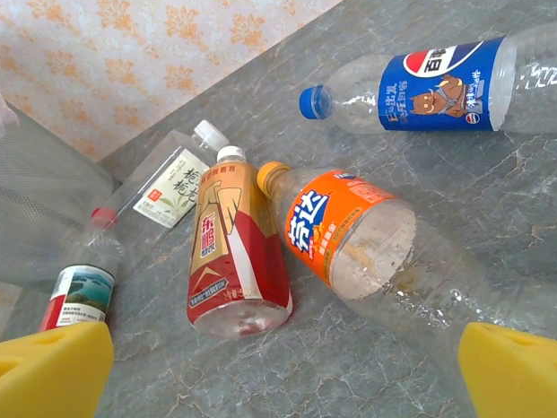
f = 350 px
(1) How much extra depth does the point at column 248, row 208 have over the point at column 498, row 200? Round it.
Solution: 6 cm
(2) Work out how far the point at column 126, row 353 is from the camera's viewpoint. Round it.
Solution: 36 cm
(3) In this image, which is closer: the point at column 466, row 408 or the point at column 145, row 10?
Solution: the point at column 466, row 408
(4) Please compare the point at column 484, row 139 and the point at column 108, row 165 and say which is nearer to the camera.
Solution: the point at column 484, row 139
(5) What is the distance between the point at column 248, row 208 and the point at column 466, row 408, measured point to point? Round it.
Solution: 19 cm
